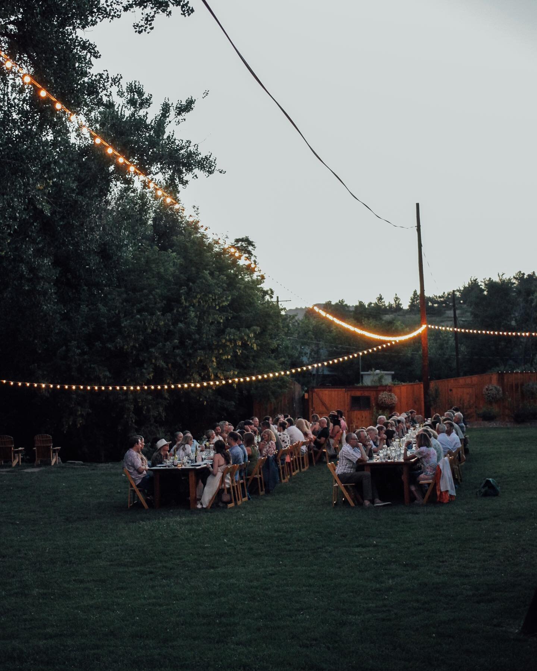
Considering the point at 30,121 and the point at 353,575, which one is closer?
the point at 353,575

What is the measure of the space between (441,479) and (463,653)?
6946 millimetres

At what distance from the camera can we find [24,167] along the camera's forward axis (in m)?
13.0

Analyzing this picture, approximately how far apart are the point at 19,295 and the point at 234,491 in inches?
258

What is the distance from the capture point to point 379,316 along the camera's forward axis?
63.7 metres

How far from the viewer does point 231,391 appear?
92.7 ft

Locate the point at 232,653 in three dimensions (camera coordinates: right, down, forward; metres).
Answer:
(-0.26, 2.29, 5.43)

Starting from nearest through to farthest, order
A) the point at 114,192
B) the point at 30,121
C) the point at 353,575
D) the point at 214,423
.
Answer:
the point at 353,575, the point at 30,121, the point at 114,192, the point at 214,423

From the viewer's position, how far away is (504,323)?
54.4m

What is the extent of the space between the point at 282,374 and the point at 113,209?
28.2 ft

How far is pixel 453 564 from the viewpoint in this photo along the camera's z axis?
311 inches

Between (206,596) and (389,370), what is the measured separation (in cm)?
5036

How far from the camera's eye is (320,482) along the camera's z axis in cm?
1566

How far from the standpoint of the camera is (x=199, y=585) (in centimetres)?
746

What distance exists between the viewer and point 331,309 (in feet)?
237

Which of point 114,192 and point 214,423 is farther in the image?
point 214,423

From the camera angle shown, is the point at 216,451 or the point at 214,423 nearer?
the point at 216,451

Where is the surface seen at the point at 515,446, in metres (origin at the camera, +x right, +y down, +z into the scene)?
(6.77, 3.05, 20.64)

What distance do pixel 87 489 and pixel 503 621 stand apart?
11624 mm

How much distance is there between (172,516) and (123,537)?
1825 millimetres

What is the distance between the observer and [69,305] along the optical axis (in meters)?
19.9

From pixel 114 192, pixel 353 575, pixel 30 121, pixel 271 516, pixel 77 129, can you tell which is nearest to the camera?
pixel 353 575

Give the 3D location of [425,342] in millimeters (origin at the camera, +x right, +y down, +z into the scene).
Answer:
(5368, 248, 25750)
